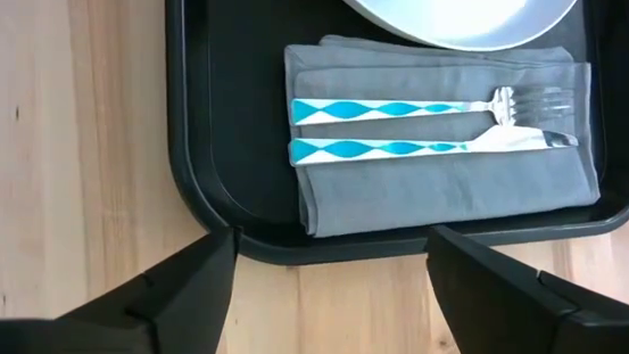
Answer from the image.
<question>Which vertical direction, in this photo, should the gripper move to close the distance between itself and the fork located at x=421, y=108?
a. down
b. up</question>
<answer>b</answer>
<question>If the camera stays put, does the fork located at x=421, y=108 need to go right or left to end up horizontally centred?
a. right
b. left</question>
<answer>b</answer>
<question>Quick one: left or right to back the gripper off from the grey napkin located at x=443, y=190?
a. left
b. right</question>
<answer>a</answer>
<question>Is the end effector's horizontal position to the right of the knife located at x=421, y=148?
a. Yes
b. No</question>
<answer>b</answer>
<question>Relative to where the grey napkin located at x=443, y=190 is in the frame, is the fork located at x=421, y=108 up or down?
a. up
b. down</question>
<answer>a</answer>
